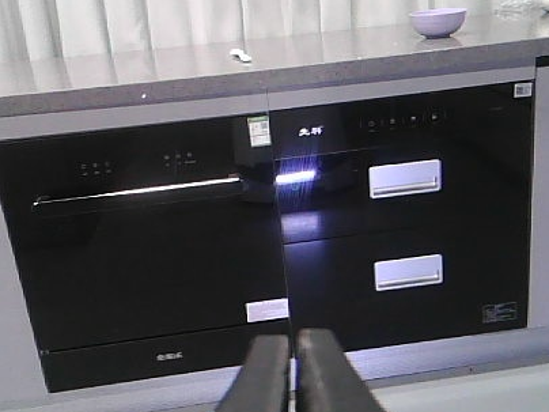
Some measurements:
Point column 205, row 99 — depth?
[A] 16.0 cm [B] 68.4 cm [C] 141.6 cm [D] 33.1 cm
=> [C]
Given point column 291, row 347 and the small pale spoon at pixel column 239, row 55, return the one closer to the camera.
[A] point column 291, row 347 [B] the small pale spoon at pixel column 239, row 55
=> [A]
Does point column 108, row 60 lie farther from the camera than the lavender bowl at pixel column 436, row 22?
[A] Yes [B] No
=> [A]
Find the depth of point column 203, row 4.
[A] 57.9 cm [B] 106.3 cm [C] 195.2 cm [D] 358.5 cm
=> [C]
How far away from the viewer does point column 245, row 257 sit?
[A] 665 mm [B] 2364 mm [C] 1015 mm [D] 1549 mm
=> [D]
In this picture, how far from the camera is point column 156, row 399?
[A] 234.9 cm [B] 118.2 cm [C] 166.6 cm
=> [C]
